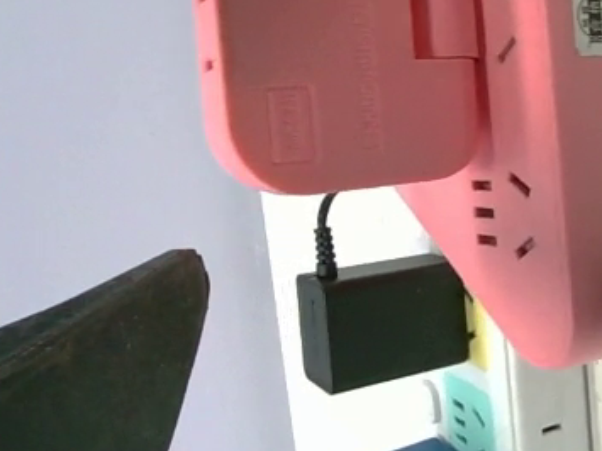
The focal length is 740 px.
Of the spot at pixel (302,26) and the spot at pixel (387,299), which is a longer way from the camera?
A: the spot at pixel (387,299)
B: the spot at pixel (302,26)
-> A
What distance separates the spot at pixel (358,48) from the spot at pixel (387,299)?
A: 15 centimeters
B: 8 centimeters
C: 11 centimeters
-> C
Work out how far the spot at pixel (302,26) is from the spot at pixel (94,168).
A: 90 centimeters
B: 51 centimeters
-> B
Is the spot at pixel (358,48) further back in the scene than the spot at pixel (94,168)?
A: Yes
B: No
-> B
What's the distance from my viewpoint to the spot at pixel (270,34)?
A: 101 centimeters
B: 26 centimeters
C: 51 centimeters
D: 13 centimeters
-> D
Which of the two, the spot at pixel (89,112) or the spot at pixel (365,41), is further from the camera?
A: the spot at pixel (89,112)
B: the spot at pixel (365,41)
-> A
